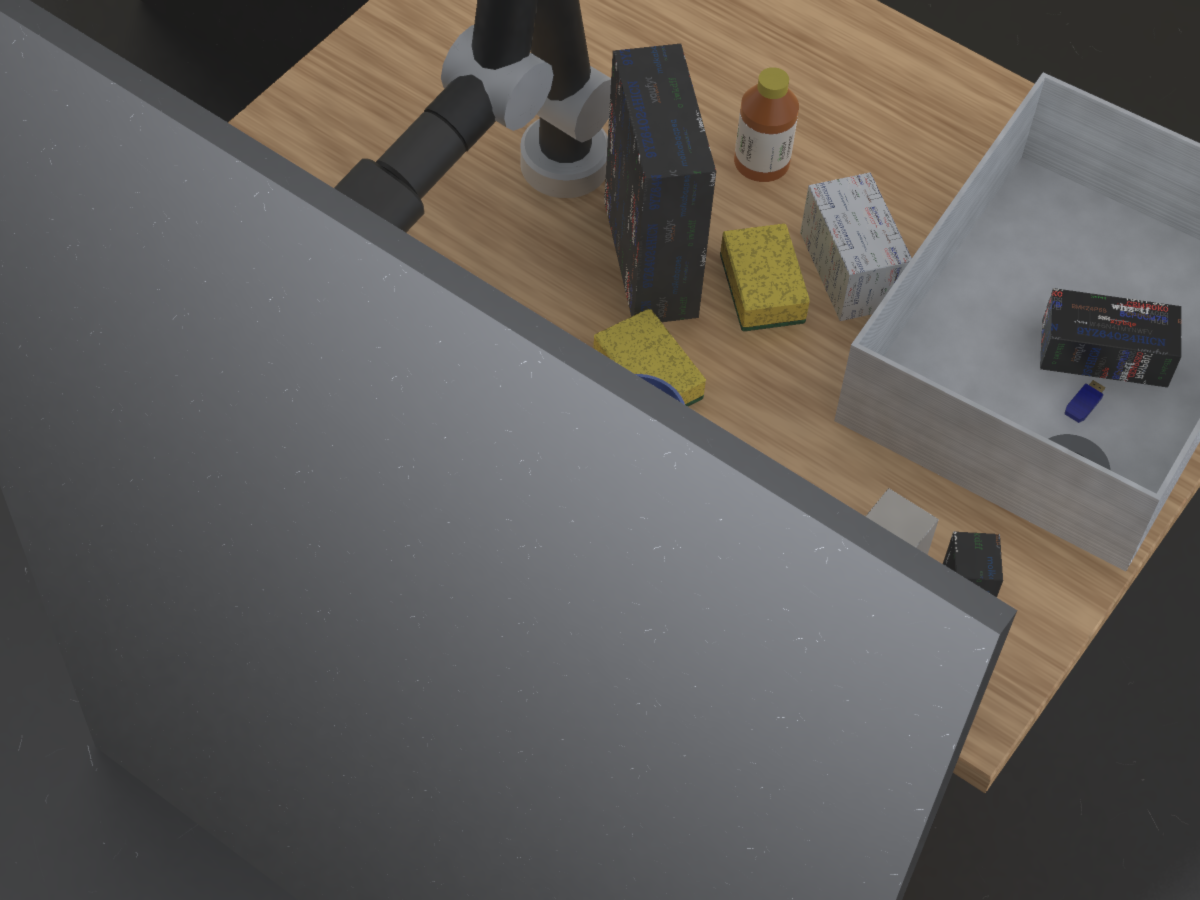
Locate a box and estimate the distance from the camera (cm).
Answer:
[658, 181], 189.3 cm

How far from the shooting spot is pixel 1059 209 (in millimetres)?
2163

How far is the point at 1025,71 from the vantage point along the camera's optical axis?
135.61 inches

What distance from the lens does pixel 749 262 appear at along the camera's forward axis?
206.8 cm

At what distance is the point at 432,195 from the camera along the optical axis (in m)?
2.149

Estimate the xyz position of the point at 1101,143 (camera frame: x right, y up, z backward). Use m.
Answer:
(0.498, 0.304, -2.126)

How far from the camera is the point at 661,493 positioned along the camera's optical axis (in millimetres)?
1360

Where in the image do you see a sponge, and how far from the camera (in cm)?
[651, 354], 200.9 cm

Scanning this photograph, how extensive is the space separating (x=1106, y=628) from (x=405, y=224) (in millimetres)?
1386

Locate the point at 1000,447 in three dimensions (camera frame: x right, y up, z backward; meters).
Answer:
(0.356, 0.002, -1.901)

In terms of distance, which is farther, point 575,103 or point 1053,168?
point 1053,168

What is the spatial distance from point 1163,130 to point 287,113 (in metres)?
0.877

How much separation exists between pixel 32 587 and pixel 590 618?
4.930 ft

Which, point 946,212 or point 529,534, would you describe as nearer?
point 529,534

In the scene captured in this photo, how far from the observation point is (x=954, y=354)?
80.98 inches

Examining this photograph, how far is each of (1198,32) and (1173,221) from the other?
1.488 meters

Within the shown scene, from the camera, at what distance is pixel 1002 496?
1952 millimetres

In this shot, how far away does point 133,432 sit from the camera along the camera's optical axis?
1871 millimetres

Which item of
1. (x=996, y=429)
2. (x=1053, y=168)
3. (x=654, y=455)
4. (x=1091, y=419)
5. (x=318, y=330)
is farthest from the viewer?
(x=1053, y=168)
